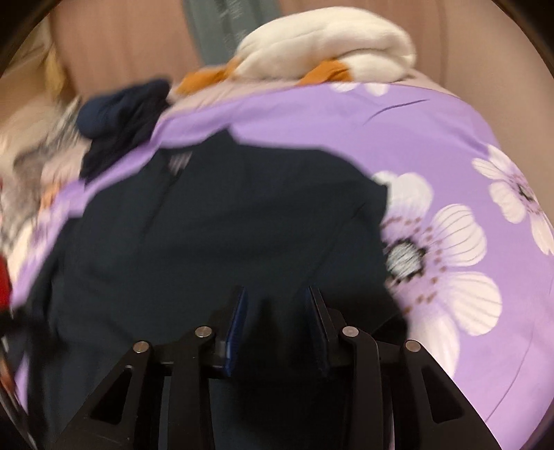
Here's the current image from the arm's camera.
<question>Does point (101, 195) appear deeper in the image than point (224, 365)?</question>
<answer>Yes.</answer>
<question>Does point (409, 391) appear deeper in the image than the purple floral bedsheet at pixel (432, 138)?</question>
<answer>No.</answer>
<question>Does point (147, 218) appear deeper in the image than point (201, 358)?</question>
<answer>Yes.</answer>
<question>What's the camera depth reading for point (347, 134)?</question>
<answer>31.5 centimeters.</answer>
